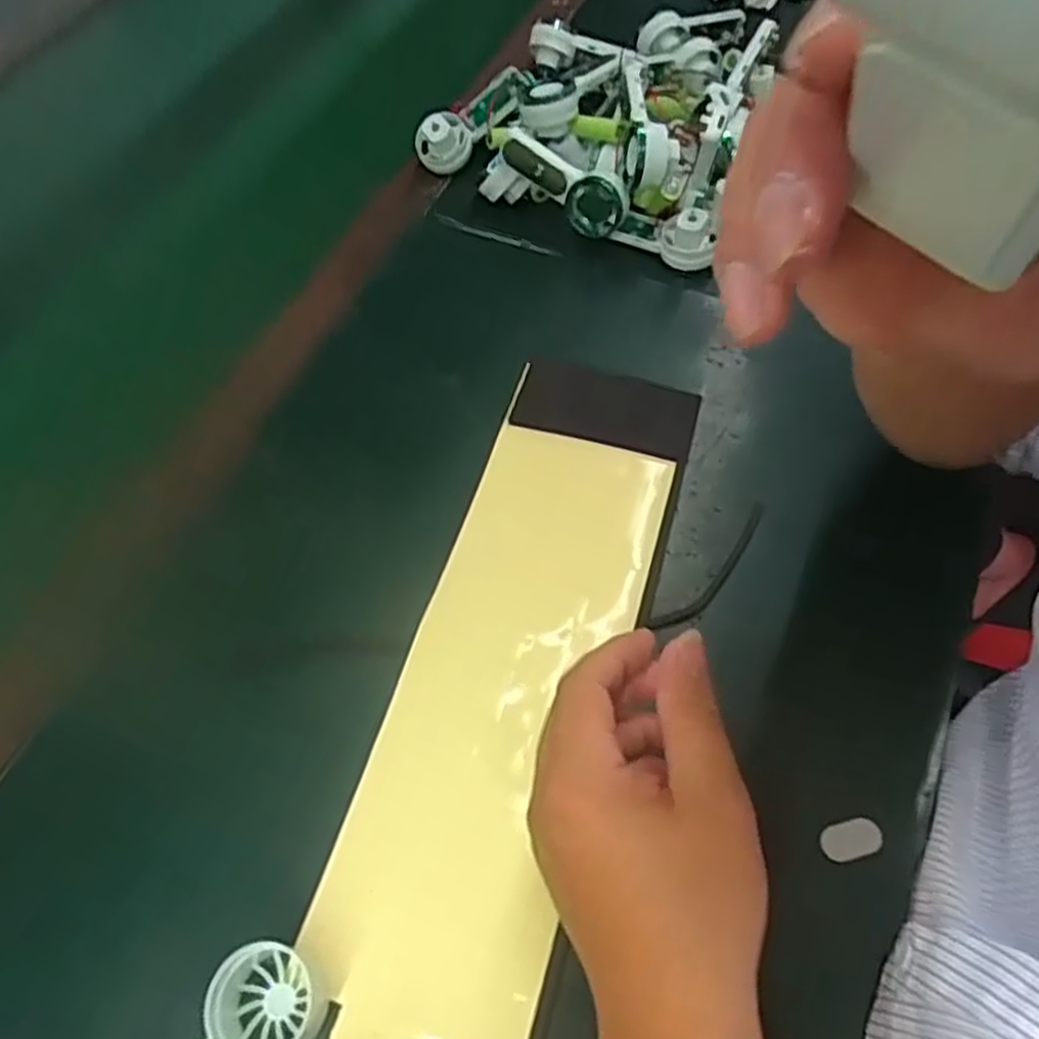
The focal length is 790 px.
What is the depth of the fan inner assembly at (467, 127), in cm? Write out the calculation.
Edges: (514, 66), (423, 166)
Real size ≈ 9.7 cm
Size in pixels = √((514 - 423)² + (166 - 66)²) = 135 px
Distance = focal length × real size / size in pixels = 790 × 9.7 / 135 = 56.8 cm
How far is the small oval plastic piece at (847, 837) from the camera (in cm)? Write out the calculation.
Edges: (821, 849), (881, 831)
Real size ≈ 2.8 cm
Size in pixels = √((881 - 821)² + (849 - 831)²) = 63 px
Distance = focal length × real size / size in pixels = 790 × 2.8 / 63 = 35.1 cm
